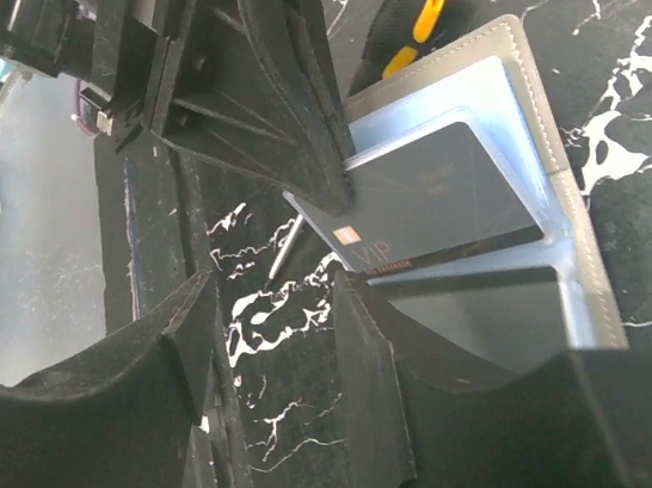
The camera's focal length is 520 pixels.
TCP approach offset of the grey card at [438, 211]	1.6 inches
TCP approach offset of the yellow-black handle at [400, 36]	6.0 inches
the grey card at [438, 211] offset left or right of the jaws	right 2.4 inches
